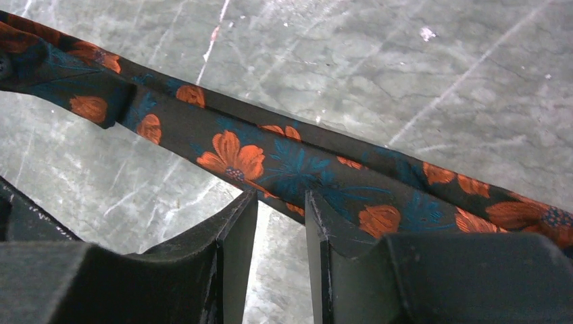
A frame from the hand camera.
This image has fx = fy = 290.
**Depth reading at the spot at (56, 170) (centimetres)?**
about 23.8 cm

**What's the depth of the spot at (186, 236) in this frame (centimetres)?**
about 8.6 cm

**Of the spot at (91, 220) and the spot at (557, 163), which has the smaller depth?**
the spot at (557, 163)

